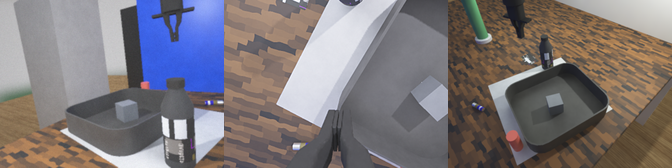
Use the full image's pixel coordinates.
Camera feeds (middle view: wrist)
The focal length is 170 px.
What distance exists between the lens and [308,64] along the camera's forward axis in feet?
1.114

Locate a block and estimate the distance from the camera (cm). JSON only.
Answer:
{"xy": [434, 98], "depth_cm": 27.8}

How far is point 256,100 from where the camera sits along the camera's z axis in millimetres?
383

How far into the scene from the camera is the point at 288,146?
0.414 m

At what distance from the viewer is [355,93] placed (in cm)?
34.6

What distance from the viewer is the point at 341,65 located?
0.332m

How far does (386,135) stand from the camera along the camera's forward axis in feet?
1.212

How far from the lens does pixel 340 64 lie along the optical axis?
33.1 cm

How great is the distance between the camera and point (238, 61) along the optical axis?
0.357m
